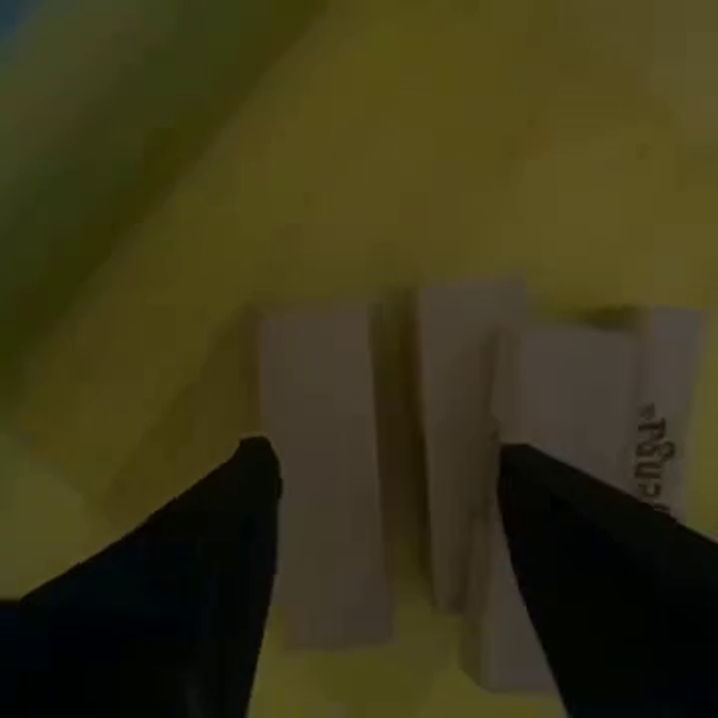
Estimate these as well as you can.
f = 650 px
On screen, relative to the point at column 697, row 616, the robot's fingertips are higher.
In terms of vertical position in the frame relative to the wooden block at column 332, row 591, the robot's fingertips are further up.
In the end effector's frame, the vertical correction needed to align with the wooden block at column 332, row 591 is 3.9 centimeters down.
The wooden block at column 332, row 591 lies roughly 4.4 centimeters from the fingertips.
